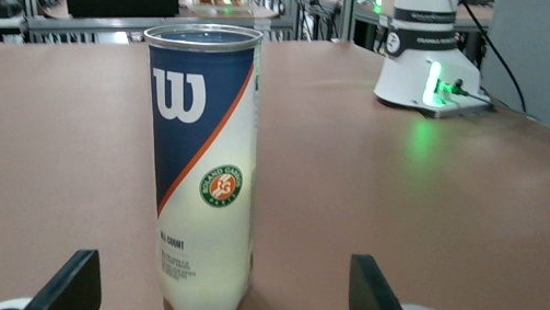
Laterally, the can located at (203, 187) lies away from the gripper tips by 2.0 cm to the left.
Projected onto the approach axis, the distance from the fingertips to the can located at (203, 187) comes to 10.7 cm.
